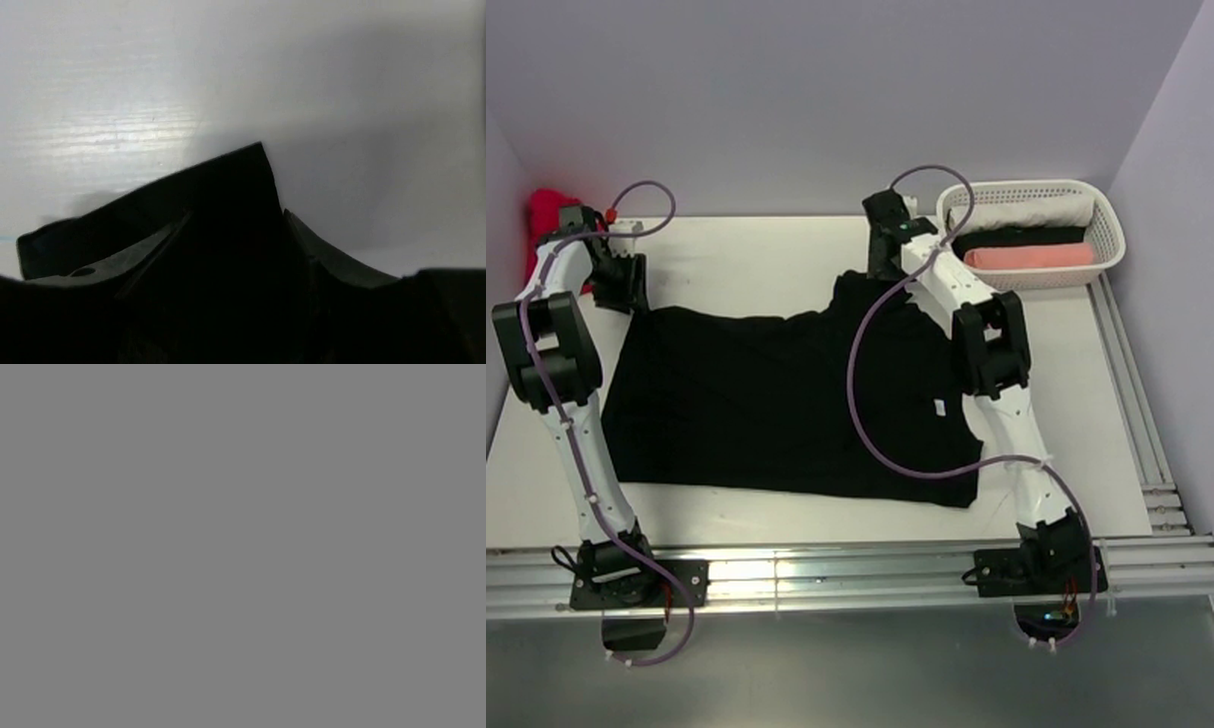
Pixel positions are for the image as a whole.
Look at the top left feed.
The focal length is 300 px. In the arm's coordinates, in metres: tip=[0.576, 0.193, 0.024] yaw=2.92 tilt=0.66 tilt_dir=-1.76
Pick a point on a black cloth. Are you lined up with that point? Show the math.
Black cloth: pixel (228, 182)
Going straight down, the gripper lands at: (238, 217)
Gap right in the picture: about -0.004 m
Gap up in the picture: about 0.018 m
Picture right, in the arm's axes = (cos(yaw), sin(yaw)) = (cos(2.92), sin(2.92)) = (-0.976, 0.220)
Picture up, in the arm's axes = (-sin(yaw), cos(yaw)) = (-0.220, -0.976)
Move = gap right * picture right + gap up * picture up = -0.004 * (-0.976, 0.220) + 0.018 * (-0.220, -0.976) = (0.000, -0.018) m
Target = tip + move = (0.576, 0.193) + (0.000, -0.018) = (0.576, 0.175) m
Distance to move = sqrt(0.000^2 + (-0.018)^2) = 0.018 m
Lined up (within 0.02 m)? 0.018 < 0.02, so yes
